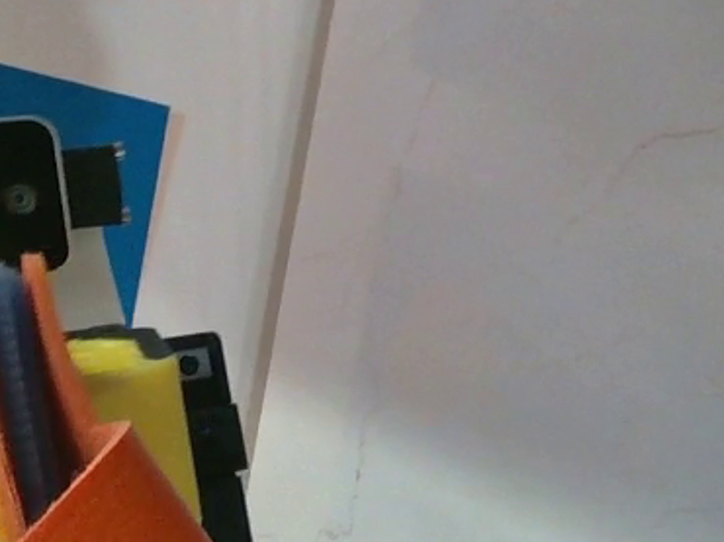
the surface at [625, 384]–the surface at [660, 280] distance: 2 in
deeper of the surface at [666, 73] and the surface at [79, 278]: the surface at [666, 73]
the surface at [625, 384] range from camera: 14 in
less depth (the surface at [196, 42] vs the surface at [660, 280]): the surface at [660, 280]
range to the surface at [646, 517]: 13 in
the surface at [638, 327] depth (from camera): 14 in
